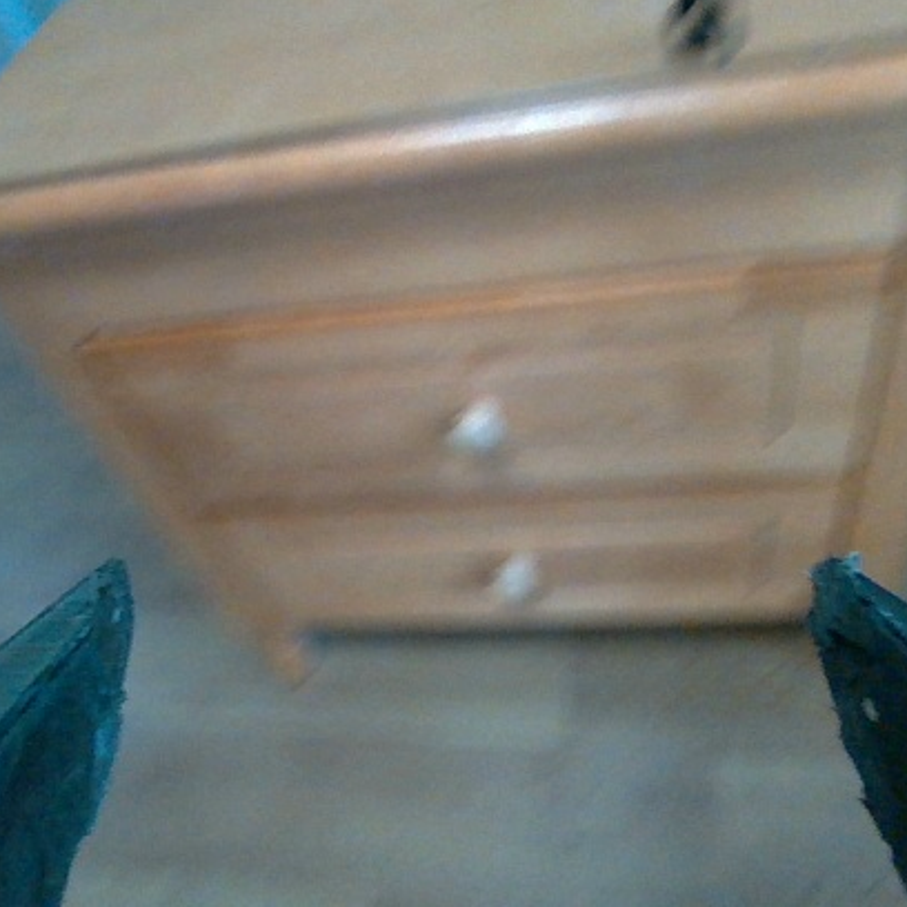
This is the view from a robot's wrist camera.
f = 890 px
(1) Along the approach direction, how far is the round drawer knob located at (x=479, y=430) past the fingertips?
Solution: About 29.6 centimetres, forward only.
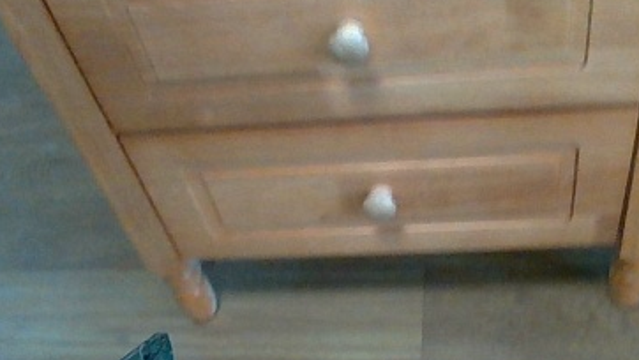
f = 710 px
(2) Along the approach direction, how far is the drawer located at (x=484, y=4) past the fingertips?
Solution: About 34.1 centimetres, forward only.
